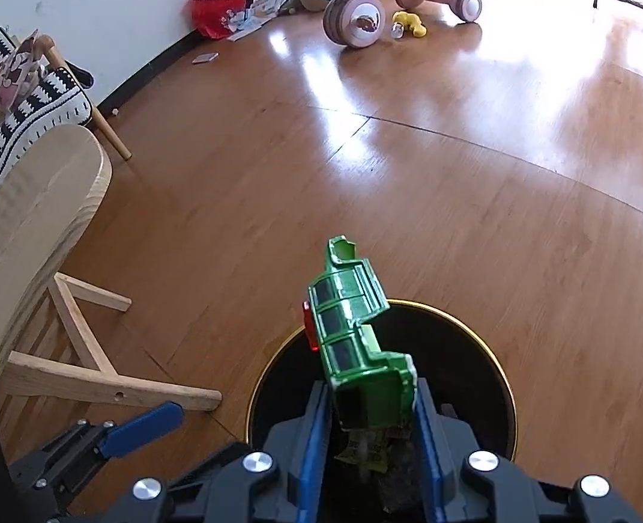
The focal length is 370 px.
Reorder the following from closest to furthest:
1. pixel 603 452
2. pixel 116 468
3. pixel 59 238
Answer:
pixel 59 238 < pixel 603 452 < pixel 116 468

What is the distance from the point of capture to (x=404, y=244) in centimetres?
68.5

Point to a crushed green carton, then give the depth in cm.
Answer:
(357,343), 10.8 cm

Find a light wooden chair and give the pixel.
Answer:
(38, 246)

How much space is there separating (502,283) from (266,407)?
456 millimetres

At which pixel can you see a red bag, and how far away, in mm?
(215, 9), 1717 mm

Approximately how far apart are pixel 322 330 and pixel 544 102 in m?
1.058

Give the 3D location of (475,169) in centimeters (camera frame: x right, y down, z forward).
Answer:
(33.1, -21.0, 74.7)

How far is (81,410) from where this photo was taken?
696 millimetres

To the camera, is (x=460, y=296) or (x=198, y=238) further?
(x=198, y=238)

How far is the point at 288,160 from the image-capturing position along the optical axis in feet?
3.037

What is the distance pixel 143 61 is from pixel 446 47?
1.645m

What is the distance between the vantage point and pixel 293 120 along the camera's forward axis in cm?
103.7

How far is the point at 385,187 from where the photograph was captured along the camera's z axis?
78.1 centimetres

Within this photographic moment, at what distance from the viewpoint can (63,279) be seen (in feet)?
2.113

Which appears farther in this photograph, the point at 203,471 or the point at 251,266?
the point at 251,266

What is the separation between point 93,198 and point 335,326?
0.285 m

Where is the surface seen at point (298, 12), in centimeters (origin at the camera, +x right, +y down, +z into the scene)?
(-17.8, -141.5, 175.2)

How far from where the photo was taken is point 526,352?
50.7 centimetres

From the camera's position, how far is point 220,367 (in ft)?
2.142
